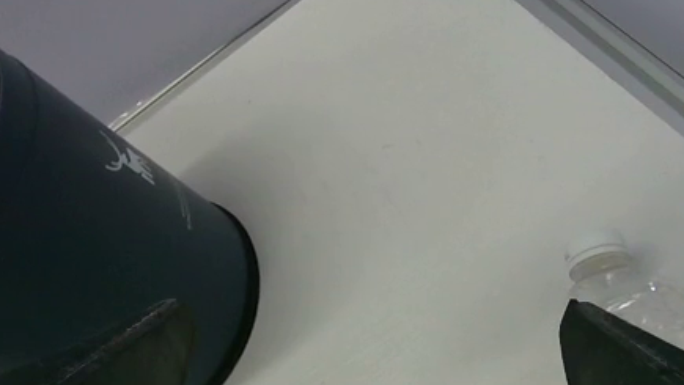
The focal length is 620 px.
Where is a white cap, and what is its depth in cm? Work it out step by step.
Position in the image: (599, 242)
Endpoints: (564, 256), (623, 238)
Span in pixels = √((623 − 564)² + (256 − 238)²) = 62 px
Actual span ≈ 3.8 cm
Distance = focal length × actual span ÷ span in pixels = 620 × 3.8 ÷ 62 = 38.0 cm
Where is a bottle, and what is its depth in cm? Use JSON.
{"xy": [606, 274], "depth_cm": 38.3}
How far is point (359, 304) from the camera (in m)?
0.50
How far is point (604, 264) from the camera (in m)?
0.39
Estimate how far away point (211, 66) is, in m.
0.71
